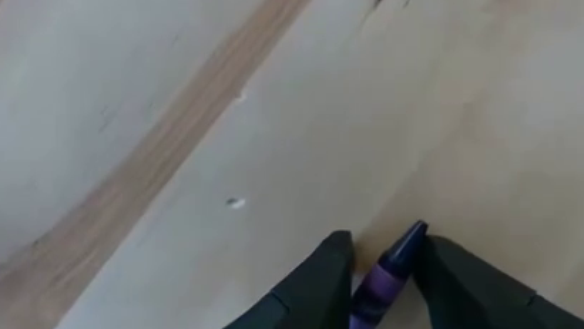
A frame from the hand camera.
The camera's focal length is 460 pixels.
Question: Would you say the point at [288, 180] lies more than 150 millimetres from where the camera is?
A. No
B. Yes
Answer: A

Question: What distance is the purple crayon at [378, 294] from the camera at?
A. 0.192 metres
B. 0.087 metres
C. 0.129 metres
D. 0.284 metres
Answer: B

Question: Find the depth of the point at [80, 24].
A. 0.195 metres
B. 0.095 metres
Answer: B

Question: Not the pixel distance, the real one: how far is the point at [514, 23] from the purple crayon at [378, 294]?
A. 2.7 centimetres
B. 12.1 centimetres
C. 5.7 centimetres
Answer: C

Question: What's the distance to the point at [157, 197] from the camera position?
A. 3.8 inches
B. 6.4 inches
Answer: A

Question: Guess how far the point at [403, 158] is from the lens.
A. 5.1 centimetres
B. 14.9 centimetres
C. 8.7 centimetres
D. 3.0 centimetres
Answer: C

